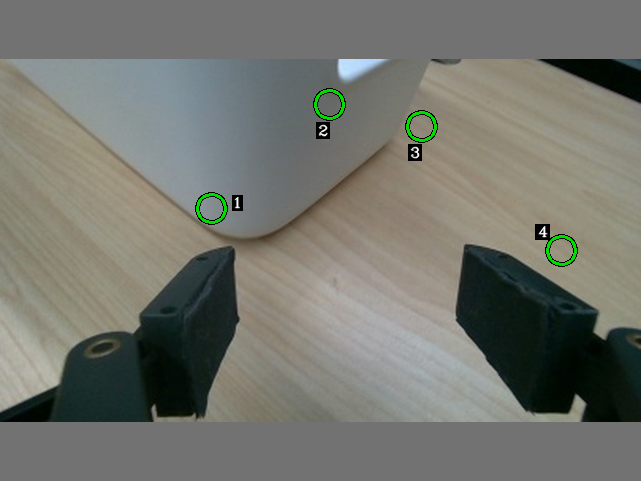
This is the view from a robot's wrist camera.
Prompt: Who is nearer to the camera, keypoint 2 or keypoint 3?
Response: Keypoint 2

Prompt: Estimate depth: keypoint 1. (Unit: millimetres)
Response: 165 mm

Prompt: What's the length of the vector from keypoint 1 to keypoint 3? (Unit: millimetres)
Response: 185 mm

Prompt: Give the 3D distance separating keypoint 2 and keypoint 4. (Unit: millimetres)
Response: 177 mm

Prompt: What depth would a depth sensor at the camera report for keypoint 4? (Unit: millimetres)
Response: 217 mm

